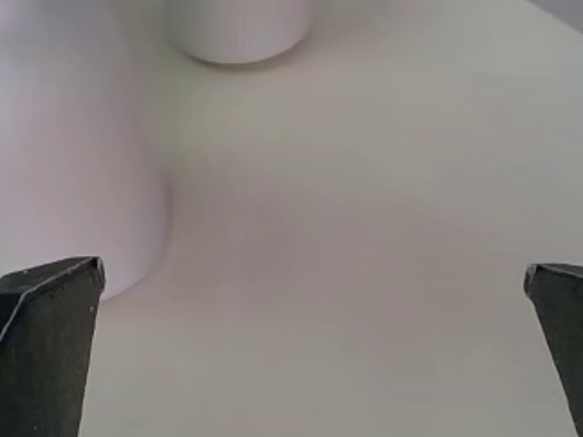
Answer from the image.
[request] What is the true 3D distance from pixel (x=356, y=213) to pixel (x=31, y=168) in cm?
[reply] 14.4 cm
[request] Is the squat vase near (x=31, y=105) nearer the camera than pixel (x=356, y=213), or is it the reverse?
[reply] the squat vase near (x=31, y=105)
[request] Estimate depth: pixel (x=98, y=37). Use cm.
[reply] 22.6 cm
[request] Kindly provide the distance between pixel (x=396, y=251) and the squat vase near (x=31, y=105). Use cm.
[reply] 15.8 cm
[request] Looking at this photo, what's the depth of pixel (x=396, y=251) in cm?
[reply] 29.8 cm
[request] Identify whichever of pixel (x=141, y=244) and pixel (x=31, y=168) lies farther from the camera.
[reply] pixel (x=141, y=244)
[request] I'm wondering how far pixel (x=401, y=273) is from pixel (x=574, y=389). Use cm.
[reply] 19.7 cm
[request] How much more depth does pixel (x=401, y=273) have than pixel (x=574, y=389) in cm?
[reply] 19.7 cm
